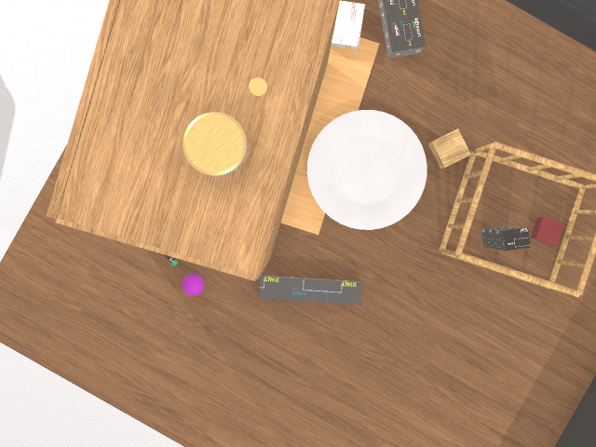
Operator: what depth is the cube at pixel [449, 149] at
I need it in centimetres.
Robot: 180
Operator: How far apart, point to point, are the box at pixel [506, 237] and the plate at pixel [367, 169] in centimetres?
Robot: 32
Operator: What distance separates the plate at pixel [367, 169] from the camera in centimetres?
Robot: 185
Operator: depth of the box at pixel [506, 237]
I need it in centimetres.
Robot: 167
